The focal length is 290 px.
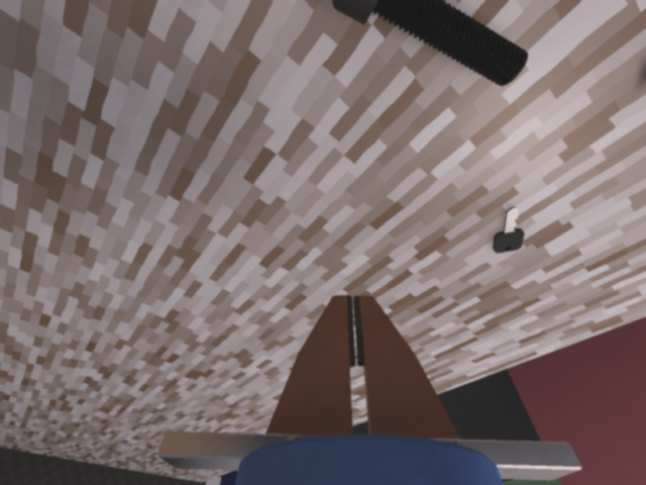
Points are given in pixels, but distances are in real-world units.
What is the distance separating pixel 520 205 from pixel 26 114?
0.31 metres

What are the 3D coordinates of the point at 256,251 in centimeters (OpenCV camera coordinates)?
(-5.2, 0.7, 22.8)

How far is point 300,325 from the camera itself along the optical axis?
0.963 feet

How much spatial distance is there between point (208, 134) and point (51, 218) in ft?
0.48

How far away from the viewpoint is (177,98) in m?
0.16

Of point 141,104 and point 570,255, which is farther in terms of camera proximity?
point 570,255

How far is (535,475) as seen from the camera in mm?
80

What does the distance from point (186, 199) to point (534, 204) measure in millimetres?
237

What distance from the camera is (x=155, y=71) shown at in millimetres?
149

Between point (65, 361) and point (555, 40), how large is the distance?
53.5cm

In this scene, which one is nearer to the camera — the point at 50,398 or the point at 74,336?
the point at 74,336

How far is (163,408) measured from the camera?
446mm

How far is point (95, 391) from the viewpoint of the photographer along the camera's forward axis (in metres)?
0.41

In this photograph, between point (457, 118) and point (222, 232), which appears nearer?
point (457, 118)

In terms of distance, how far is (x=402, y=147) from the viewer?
17.2 centimetres

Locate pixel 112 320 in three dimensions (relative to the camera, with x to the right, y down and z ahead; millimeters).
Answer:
(-215, 80, 295)

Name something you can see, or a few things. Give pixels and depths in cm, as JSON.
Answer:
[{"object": "key", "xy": [509, 234], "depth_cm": 20.9}, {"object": "bolt", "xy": [446, 33], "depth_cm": 12.0}]

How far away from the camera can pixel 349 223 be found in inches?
8.23
